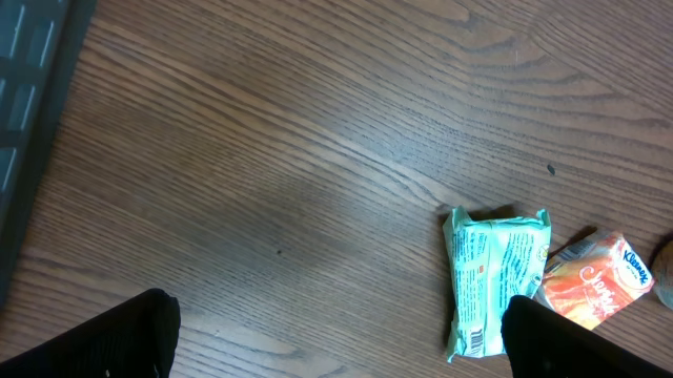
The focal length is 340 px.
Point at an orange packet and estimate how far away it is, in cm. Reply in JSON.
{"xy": [596, 278], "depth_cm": 24.9}
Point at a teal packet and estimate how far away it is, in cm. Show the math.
Pixel: (498, 247)
Edges: (453, 284), (540, 281)
Size in pixels = √((540 − 453)² + (284 − 281)²) = 87 px
Physical size ≈ 6.5 cm
Distance from the camera = focal length × physical size / size in pixels = 340 × 6.5 / 87 = 25.4 cm
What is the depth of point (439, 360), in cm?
27.8
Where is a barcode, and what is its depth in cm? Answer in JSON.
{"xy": [477, 334], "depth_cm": 25.1}
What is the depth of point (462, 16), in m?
0.247
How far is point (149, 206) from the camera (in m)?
0.243
